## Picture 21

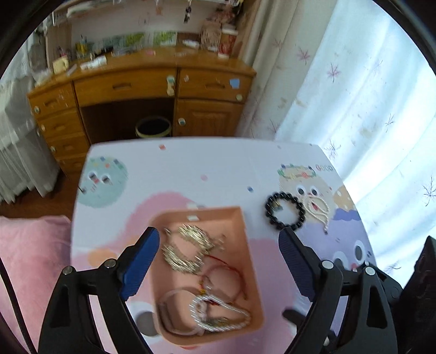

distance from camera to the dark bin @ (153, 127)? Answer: 1028mm
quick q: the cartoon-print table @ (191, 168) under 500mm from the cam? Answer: yes
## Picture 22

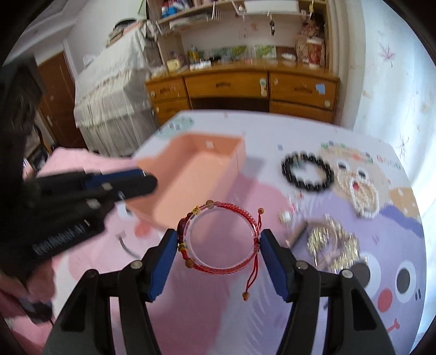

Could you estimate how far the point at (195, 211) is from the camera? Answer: 136mm
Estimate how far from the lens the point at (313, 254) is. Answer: 167mm
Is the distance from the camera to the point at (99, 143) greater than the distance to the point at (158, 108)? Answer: yes
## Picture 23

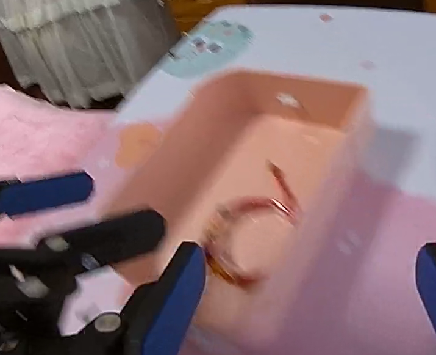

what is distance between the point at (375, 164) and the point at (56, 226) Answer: 285mm
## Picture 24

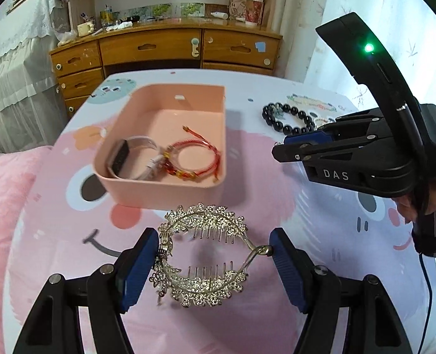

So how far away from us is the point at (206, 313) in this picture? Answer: 129mm
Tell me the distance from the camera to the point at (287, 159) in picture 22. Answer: 263mm
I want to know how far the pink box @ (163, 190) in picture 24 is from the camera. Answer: 155mm
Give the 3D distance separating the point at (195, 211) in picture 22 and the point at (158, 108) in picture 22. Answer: 1194mm
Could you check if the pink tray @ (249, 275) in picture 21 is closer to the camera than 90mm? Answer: no
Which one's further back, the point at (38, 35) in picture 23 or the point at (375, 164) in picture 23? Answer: the point at (38, 35) in picture 23
